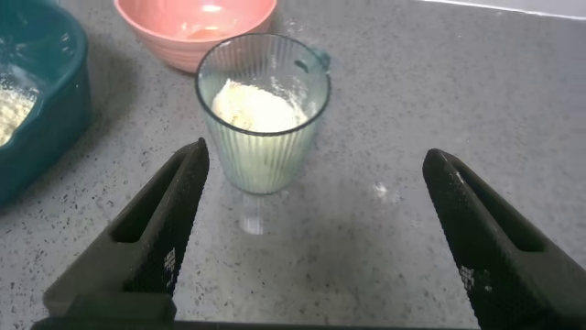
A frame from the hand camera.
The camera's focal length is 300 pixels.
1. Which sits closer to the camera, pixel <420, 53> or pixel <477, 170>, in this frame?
Pixel <477, 170>, by the look of it.
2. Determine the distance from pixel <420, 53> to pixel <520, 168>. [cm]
It comes to 17.8 centimetres.
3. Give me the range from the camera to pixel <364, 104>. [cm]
It's roughly 32.8 centimetres from the lens.
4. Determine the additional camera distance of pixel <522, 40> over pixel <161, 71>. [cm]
9.6 centimetres farther.
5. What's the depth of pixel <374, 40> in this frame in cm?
Depth: 37.9 centimetres.
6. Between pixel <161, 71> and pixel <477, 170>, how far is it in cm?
34.8 centimetres or so.
